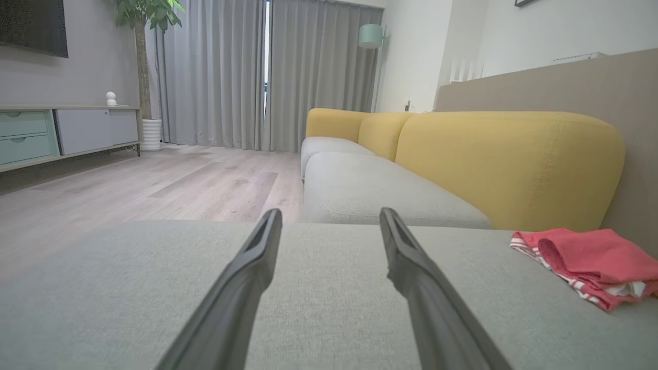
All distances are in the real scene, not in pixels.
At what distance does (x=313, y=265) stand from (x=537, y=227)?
72.7 centimetres

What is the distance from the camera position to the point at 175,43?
10.377 ft

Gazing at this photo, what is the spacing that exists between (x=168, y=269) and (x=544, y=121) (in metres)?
0.959

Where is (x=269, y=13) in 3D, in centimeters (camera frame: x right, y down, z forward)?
(-75.8, -235.7, 317.4)

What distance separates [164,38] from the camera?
10.273ft

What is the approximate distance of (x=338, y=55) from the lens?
340.6 cm

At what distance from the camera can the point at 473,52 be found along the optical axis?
5.793 ft

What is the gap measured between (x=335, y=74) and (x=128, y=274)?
143.90 inches

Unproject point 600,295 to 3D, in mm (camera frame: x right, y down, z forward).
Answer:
(366, 135, 317)

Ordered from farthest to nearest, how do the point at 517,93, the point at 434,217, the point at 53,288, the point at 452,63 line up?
the point at 452,63 → the point at 517,93 → the point at 434,217 → the point at 53,288

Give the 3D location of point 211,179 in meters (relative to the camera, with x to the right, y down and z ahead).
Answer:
(-0.942, -0.132, 2.017)

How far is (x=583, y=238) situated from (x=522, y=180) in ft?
1.257

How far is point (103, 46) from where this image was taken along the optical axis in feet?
7.561

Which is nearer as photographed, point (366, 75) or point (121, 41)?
point (121, 41)

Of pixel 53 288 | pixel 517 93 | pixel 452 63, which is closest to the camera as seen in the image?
pixel 53 288

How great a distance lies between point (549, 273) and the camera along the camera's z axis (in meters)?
0.384

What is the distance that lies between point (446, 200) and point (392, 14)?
306.7 cm

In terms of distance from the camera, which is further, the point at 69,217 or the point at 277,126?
the point at 277,126

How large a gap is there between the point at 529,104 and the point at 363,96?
278.0cm

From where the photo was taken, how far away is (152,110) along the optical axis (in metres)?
3.233

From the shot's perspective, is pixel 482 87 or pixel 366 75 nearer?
pixel 482 87

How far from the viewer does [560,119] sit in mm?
673

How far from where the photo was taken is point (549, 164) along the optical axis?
0.671 meters
